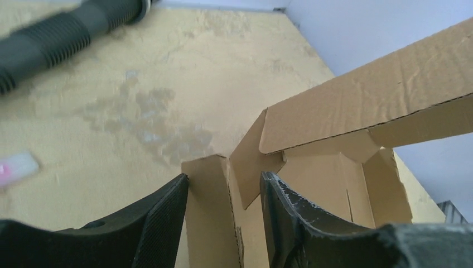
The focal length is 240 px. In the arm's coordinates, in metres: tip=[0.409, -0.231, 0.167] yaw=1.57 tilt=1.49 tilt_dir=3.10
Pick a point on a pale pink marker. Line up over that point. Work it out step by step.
Pale pink marker: at (18, 166)
Spot straight below the gripper: (227, 175)
Error right in the image ≈ -0.144 m
Error up in the image ≈ 0.037 m
Image right, in the arm's axes = (cos(yaw), sin(yaw)) = (cos(1.57), sin(1.57)) = (0.001, 1.000)
Image up, in the arm's axes = (-sin(yaw), cos(yaw)) = (-1.000, 0.001)
Move = error right × image right + error up × image up = -0.144 × (0.001, 1.000) + 0.037 × (-1.000, 0.001) = (-0.037, -0.144) m
Goal = tip + move = (0.409, -0.231) + (-0.037, -0.144) = (0.372, -0.375) m
Length of the move = √((-0.037)² + (-0.144)²) = 0.149 m
Lined up to begin with (within 0.02 m)? 0.149 ≥ 0.02, so no
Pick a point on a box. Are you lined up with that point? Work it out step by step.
Box: at (347, 158)
Spot straight below the gripper: (227, 175)
Error right in the image ≈ 0.262 m
Error up in the image ≈ 0.138 m
Image right, in the arm's axes = (cos(yaw), sin(yaw)) = (cos(1.57), sin(1.57)) = (0.001, 1.000)
Image up, in the arm's axes = (-sin(yaw), cos(yaw)) = (-1.000, 0.001)
Move = error right × image right + error up × image up = 0.262 × (0.001, 1.000) + 0.138 × (-1.000, 0.001) = (-0.138, 0.262) m
Goal = tip + move = (0.409, -0.231) + (-0.138, 0.262) = (0.271, 0.031) m
Length of the move = √((-0.138)² + 0.262²) = 0.296 m
Lined up (within 0.02 m)? 0.296 ≥ 0.02, so no
